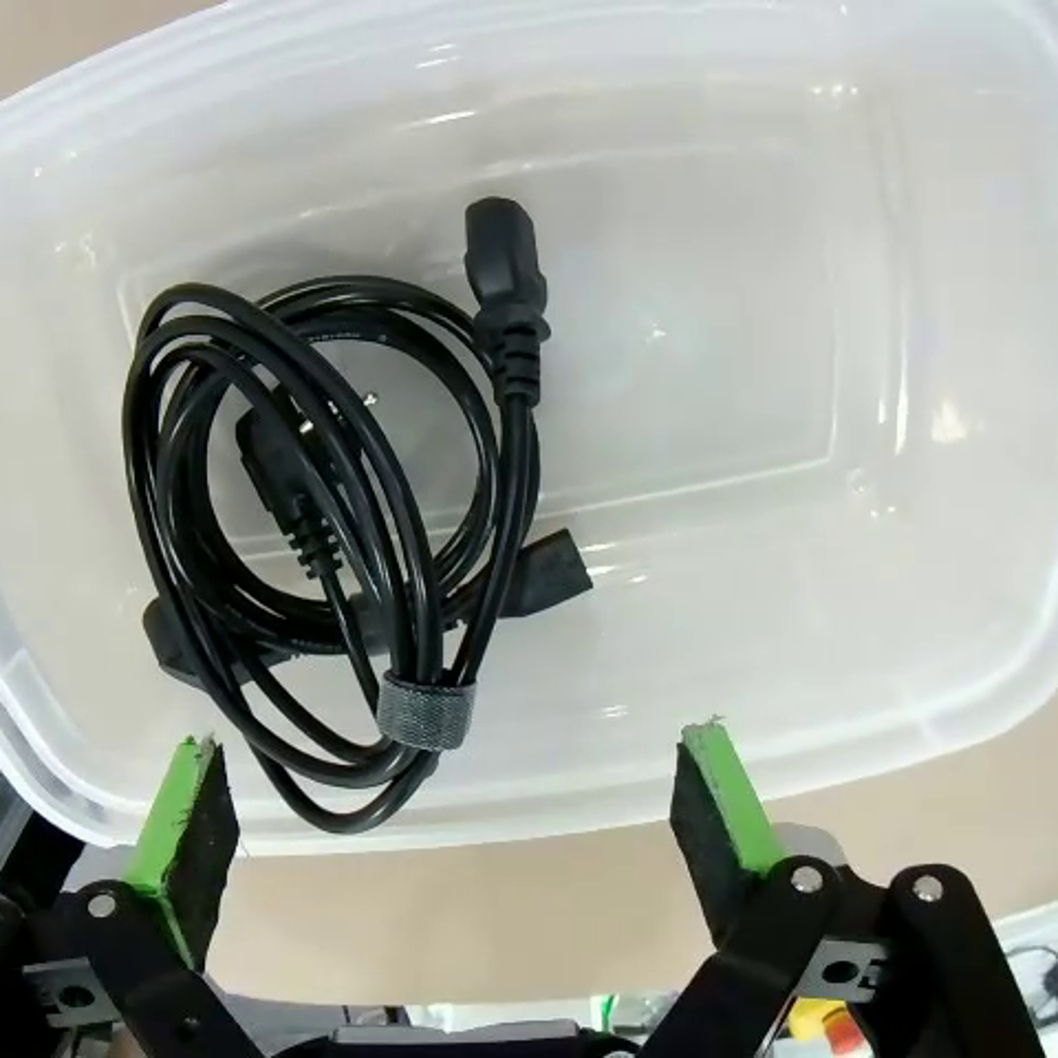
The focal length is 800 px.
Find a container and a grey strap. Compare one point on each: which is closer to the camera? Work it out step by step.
Container: at (840, 230), depth ≈ 23.1 cm
Grey strap: at (424, 717), depth ≈ 17.1 cm
Compare the depths: 17.1 < 23.1
Closer: grey strap
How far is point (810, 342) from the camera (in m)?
0.252
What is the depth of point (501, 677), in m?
0.265
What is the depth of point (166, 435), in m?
0.230
